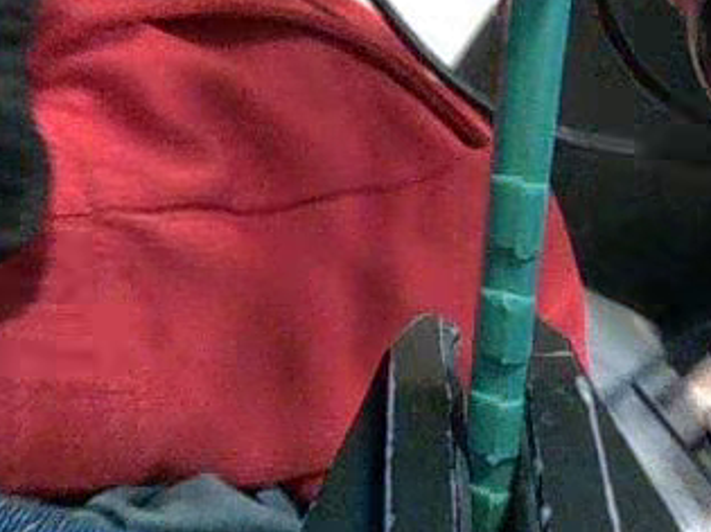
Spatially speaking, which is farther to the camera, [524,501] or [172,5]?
[172,5]

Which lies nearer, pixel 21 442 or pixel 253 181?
pixel 21 442

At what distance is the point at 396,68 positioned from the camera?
24.9 cm

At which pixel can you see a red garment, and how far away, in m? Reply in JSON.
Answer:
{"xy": [249, 258], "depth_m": 0.198}

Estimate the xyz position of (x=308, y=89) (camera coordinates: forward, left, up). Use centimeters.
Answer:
(23.5, 1.2, 4.6)

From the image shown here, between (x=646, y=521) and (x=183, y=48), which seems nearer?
(x=646, y=521)

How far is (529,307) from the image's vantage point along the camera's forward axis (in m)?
0.077

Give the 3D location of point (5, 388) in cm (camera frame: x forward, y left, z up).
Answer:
(15.0, 5.6, -2.0)

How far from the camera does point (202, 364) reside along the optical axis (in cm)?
17.7

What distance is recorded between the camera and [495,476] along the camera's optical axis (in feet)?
0.258

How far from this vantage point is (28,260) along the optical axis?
0.552 feet

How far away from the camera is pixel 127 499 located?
6.21 inches

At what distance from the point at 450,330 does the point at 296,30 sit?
6.53 inches

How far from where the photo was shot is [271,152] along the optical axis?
0.720 ft

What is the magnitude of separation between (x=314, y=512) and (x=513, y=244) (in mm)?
28

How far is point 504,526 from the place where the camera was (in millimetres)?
79

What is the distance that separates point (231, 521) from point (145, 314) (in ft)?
0.136
